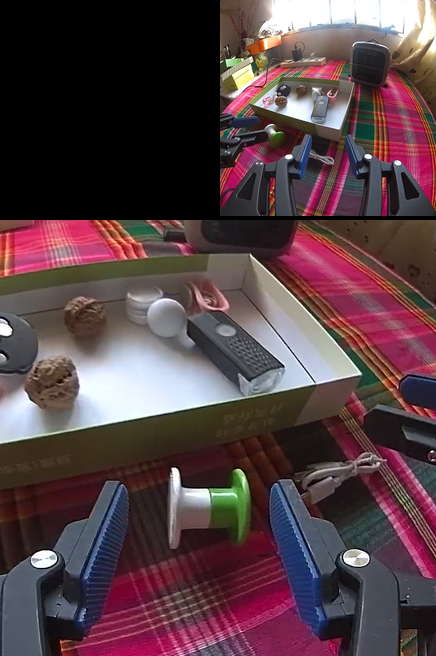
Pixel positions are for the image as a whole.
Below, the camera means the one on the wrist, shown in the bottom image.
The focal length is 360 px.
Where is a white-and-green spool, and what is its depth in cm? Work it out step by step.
Position in the image: (208, 507)
Edge pixels: (167, 508), (251, 508)
Apparent span = 251 - 167 = 84 px
Physical span ≈ 3.3 cm
Distance = focal length · physical span / apparent span = 360 · 3.3 / 84 = 14.1 cm
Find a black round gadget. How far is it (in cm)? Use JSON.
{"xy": [7, 343], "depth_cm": 19.1}
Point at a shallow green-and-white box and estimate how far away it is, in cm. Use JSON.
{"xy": [140, 436], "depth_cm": 15.3}
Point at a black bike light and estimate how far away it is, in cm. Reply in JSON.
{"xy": [236, 357], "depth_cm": 20.2}
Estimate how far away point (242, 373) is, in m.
0.196
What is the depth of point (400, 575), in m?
0.072
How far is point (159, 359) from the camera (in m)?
0.224
